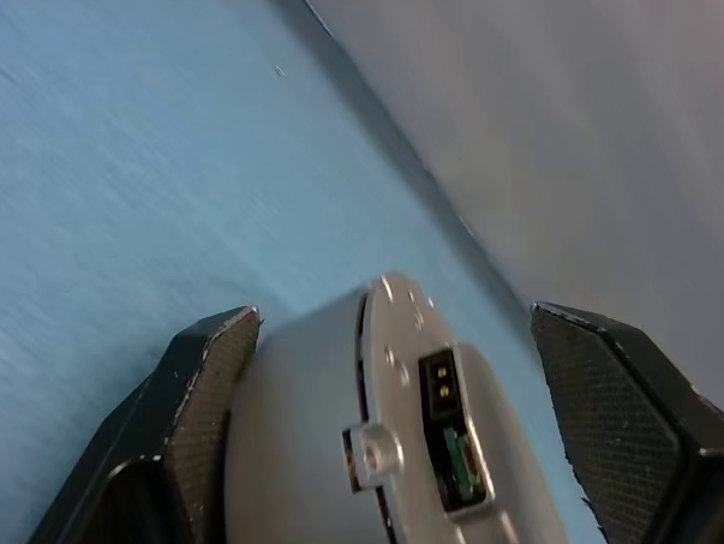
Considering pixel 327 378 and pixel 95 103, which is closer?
pixel 327 378

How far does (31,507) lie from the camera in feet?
0.224

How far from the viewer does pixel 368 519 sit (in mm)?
67

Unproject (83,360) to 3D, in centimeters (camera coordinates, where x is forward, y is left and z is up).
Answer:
(8.3, 5.0, -1.6)

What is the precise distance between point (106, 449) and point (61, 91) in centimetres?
8.8

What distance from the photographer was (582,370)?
84 mm

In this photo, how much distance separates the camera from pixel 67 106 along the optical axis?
0.353ft

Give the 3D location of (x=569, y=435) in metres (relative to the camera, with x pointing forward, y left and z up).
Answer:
(0.092, -0.041, -0.032)

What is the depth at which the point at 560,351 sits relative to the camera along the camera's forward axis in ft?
0.311

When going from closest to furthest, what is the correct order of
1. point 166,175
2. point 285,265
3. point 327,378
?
point 327,378 < point 166,175 < point 285,265

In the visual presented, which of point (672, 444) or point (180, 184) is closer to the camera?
point (672, 444)

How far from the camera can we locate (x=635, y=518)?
67mm

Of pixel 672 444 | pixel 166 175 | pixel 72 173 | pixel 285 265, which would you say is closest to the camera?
pixel 672 444

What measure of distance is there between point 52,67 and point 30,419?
3.24 inches

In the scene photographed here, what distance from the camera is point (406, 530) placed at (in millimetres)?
66

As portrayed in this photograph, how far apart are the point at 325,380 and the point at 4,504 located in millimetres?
50

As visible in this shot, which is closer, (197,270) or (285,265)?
(197,270)

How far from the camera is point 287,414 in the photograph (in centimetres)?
7.7

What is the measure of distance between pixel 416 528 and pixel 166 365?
0.045 meters

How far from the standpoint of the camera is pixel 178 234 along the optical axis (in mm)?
115

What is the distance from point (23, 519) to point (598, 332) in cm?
9.3

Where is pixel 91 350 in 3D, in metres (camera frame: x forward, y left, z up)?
(0.085, 0.050, -0.014)

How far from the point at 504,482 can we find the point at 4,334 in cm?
8.9
